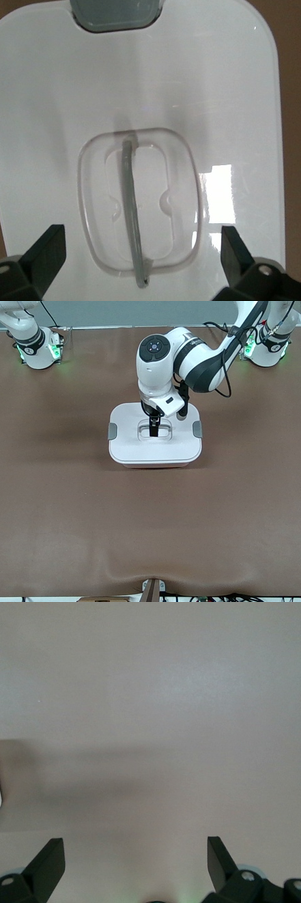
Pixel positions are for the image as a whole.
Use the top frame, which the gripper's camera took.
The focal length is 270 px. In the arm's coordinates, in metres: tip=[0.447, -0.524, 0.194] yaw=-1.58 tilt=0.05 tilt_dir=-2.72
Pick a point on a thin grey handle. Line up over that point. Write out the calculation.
Thin grey handle: pixel (131, 206)
Going straight down, the gripper lands at: (146, 202)
Gap right in the picture: about -0.013 m
Gap up in the picture: about -0.003 m
Picture right, in the arm's axes = (cos(yaw), sin(yaw)) = (cos(-1.58), sin(-1.58)) = (-0.009, -1.000)
Picture up, in the arm's axes = (-sin(yaw), cos(yaw)) = (1.000, -0.009)
Move = gap right * picture right + gap up * picture up = -0.013 * (-0.009, -1.000) + (-0.003) * (1.000, -0.009) = (-0.003, 0.013) m
Goal = tip + move = (0.447, -0.524) + (-0.003, 0.013) = (0.444, -0.511) m
Distance to move = sqrt((-0.003)^2 + 0.013^2) = 0.013 m
Lined up before the move (within 0.02 m)? 0.013 < 0.02, so yes
